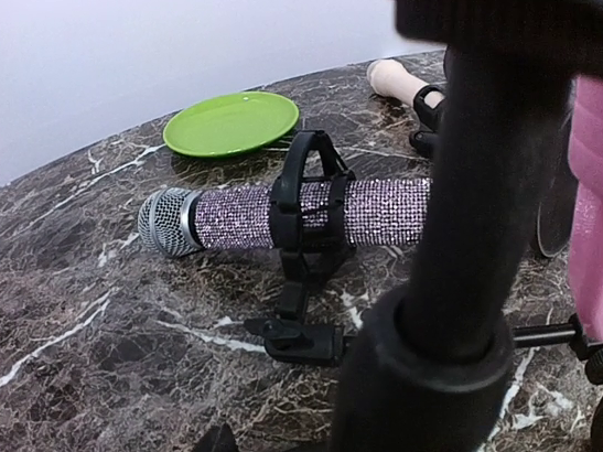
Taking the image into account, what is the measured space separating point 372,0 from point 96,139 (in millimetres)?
483

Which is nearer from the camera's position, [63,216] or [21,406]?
[21,406]

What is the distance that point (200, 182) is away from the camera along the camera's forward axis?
345 mm

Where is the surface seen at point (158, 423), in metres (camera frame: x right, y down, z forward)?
(-0.080, 0.109, 0.180)

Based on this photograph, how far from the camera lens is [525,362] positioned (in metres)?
0.189

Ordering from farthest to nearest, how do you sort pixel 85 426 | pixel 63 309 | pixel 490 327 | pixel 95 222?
pixel 95 222
pixel 63 309
pixel 85 426
pixel 490 327

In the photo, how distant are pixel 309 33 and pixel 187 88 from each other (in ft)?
0.671

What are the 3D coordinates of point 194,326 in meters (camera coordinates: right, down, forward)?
(-0.068, 0.063, 0.227)

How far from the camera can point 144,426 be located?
7.01 inches

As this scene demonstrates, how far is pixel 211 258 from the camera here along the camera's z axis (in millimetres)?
271

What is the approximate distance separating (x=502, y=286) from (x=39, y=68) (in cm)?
52.9

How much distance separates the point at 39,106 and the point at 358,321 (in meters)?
0.470

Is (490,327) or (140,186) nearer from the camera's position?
(490,327)

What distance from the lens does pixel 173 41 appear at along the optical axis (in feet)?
1.472

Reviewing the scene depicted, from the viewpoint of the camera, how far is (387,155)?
359 mm

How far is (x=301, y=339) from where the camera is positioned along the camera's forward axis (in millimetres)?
165

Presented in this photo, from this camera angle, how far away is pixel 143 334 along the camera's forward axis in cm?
22.5

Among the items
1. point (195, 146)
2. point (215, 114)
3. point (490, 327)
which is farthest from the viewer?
point (215, 114)

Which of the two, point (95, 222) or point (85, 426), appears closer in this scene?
point (85, 426)

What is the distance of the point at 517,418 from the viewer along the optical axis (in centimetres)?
16.4

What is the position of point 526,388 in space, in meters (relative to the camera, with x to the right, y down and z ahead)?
(0.129, 0.092, 0.177)

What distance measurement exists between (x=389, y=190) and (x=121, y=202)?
25.6cm

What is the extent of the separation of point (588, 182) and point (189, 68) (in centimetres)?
52.3
